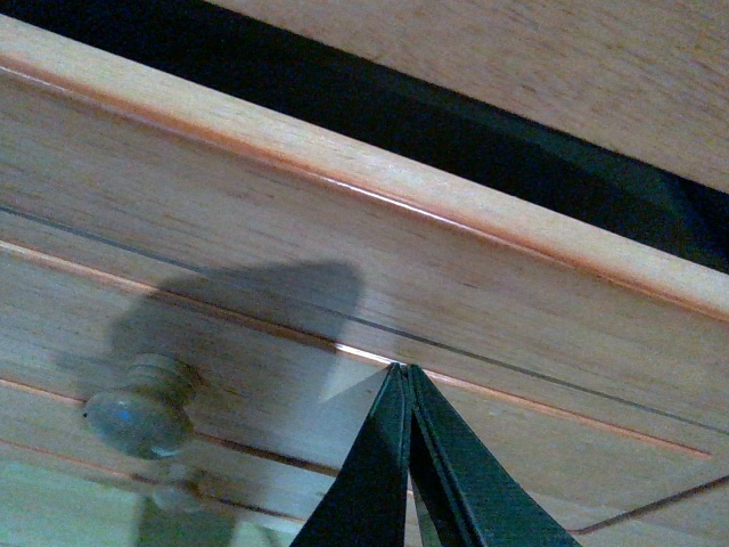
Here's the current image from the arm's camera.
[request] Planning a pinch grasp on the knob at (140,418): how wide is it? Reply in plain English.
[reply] I'd say 24mm.
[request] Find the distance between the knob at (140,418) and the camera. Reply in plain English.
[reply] 93mm, roughly.
